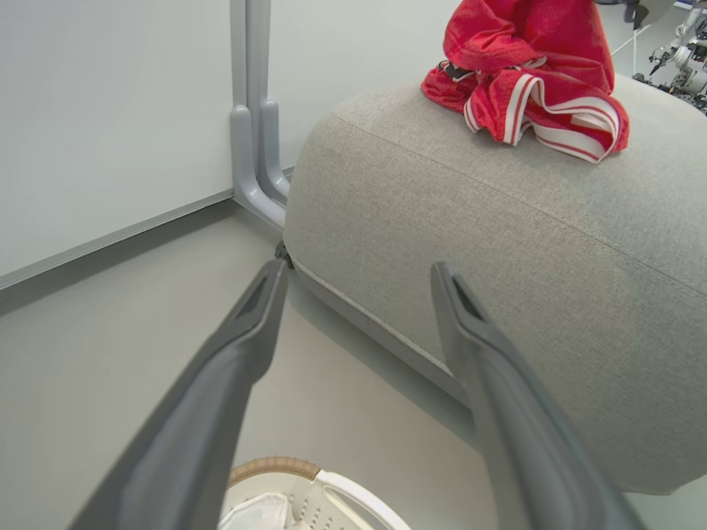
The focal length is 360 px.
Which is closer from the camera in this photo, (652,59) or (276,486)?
(276,486)

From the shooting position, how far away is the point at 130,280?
579mm

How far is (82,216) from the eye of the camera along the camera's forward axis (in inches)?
19.71

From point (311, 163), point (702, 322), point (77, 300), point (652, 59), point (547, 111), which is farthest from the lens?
point (652, 59)

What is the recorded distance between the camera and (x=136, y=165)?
0.52 metres

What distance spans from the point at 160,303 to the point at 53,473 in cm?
24.9

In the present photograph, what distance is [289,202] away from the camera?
0.50 metres

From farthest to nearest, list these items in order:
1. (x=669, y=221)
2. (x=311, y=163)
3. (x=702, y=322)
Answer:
(x=311, y=163) > (x=669, y=221) > (x=702, y=322)

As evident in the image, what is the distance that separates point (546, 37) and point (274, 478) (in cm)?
47.2

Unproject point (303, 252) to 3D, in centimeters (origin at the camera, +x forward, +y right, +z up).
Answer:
(50.4, -6.9, 1.7)

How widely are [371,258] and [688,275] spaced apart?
28.8 cm

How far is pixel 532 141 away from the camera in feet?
1.23

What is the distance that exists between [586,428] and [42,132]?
2.243 ft

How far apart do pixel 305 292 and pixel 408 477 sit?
0.32 metres

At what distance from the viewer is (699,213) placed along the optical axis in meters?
0.32

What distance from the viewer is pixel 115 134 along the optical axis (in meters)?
0.48

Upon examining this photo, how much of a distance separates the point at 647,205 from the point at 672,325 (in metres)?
0.11

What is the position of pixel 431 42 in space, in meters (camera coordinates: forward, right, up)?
(0.995, 0.222, 0.633)

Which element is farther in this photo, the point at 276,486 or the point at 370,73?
the point at 370,73

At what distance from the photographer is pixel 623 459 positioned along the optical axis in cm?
34.9

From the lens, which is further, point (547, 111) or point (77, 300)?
point (77, 300)

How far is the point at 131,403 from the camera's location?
44.4 centimetres

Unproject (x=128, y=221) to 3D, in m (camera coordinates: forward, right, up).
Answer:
(0.562, -0.358, 0.069)
